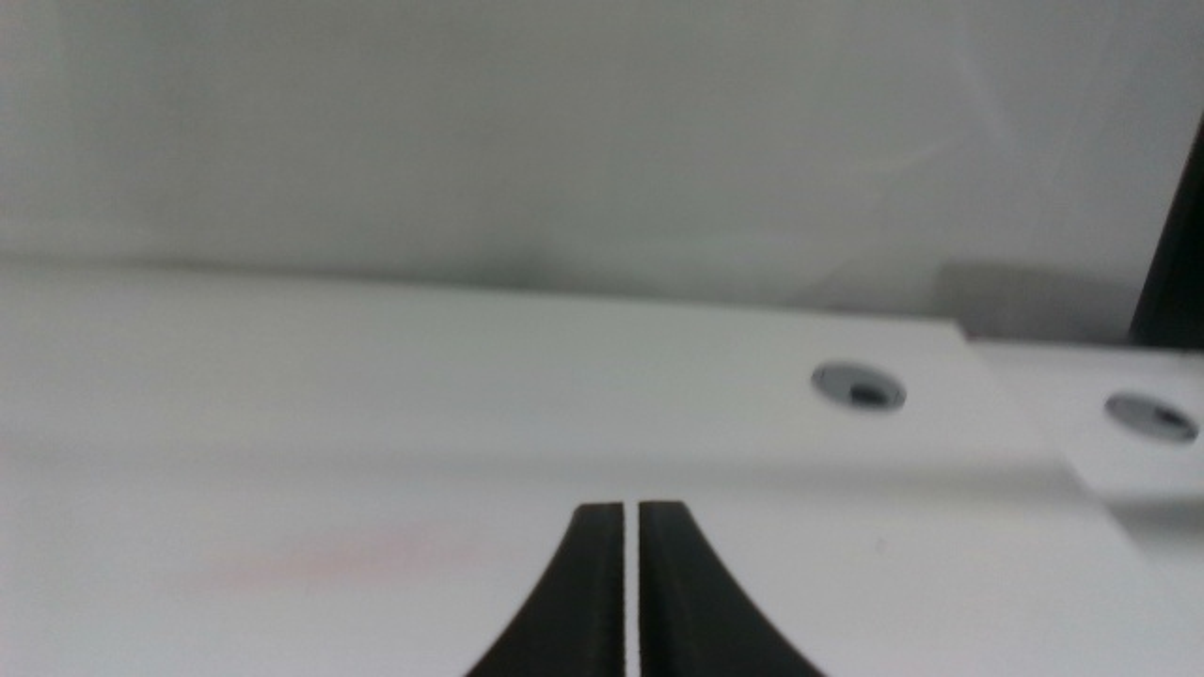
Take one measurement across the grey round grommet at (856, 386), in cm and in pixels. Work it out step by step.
Physical span ~ 5.6 cm
Edge pixels: (813, 378), (904, 396)
Span in pixels = sqrt((904 - 813)**2 + (396 - 378)**2) = 93 px
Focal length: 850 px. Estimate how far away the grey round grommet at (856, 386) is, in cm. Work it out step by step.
Distance from the camera = focal length * physical span / span in pixels = 850 * 5.6 / 93 = 51.2 cm
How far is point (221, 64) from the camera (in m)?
0.523
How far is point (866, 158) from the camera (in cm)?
60.0
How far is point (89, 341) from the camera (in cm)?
48.6
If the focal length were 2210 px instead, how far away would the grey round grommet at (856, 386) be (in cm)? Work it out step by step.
Distance from the camera = focal length * physical span / span in pixels = 2210 * 5.6 / 93 = 133.1 cm
